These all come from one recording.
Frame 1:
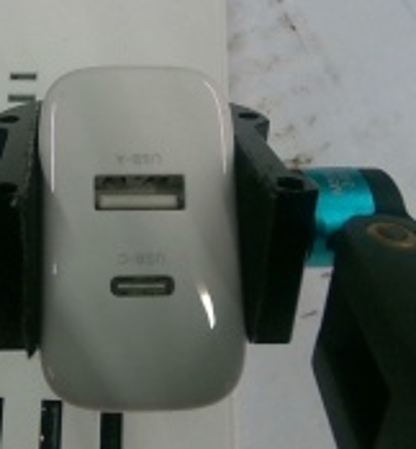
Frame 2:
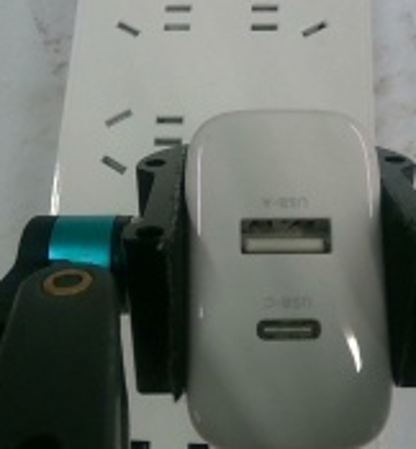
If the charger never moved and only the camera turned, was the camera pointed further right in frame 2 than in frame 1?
No

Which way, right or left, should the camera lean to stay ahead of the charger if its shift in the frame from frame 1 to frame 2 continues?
Right

